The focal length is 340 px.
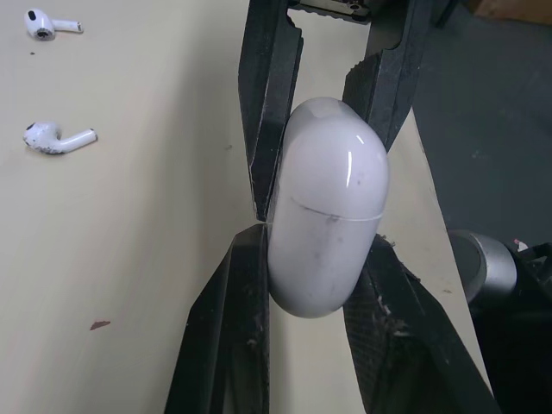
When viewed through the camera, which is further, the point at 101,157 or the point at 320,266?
the point at 101,157

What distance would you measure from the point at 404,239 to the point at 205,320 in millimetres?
147

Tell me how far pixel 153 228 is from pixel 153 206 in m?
0.013

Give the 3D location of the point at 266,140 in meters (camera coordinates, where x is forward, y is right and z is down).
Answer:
(0.091, -0.003, -0.018)

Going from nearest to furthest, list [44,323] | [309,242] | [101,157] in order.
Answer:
1. [309,242]
2. [44,323]
3. [101,157]

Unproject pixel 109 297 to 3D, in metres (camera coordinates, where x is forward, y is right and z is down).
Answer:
(0.134, -0.067, 0.036)

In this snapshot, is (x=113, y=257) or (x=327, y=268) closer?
(x=327, y=268)

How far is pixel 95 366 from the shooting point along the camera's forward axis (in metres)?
0.120

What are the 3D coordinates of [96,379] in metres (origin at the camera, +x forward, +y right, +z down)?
(0.118, -0.063, 0.061)

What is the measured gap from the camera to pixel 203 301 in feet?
0.211

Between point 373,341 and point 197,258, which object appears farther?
point 197,258

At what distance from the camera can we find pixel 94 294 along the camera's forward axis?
5.27 inches

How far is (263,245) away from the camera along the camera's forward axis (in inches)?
2.97

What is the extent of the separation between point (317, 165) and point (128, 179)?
0.450 feet

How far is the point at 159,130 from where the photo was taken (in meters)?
0.192

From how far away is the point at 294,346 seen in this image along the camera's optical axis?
0.137 m

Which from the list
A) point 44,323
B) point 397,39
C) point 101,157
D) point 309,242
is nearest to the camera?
point 309,242

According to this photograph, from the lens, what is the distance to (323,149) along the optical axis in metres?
0.058

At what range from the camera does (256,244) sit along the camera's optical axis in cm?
7.5

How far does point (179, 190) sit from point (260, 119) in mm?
94

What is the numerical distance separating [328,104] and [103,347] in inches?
4.62

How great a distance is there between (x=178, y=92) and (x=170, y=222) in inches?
3.79

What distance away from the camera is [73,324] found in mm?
126
